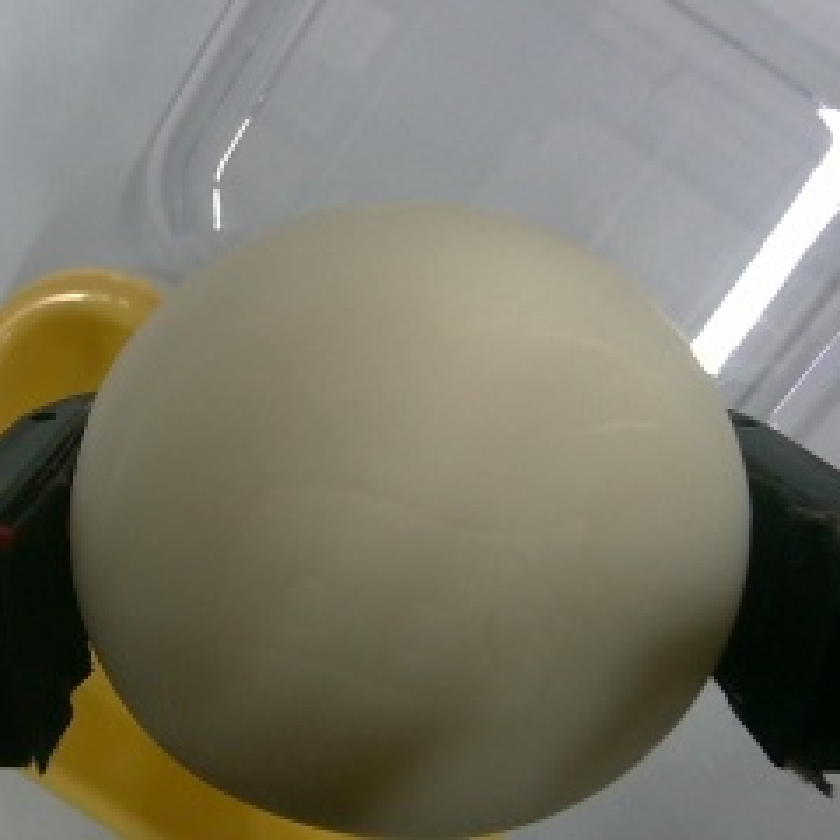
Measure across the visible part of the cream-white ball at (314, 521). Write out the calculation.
Real span ≈ 6.8 cm
Opposite edges: (75, 521), (747, 521)
Span in pixels = 747 − 75 = 672 px
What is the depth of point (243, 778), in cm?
7.6
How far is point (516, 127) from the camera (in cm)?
15.1
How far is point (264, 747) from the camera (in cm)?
7.4
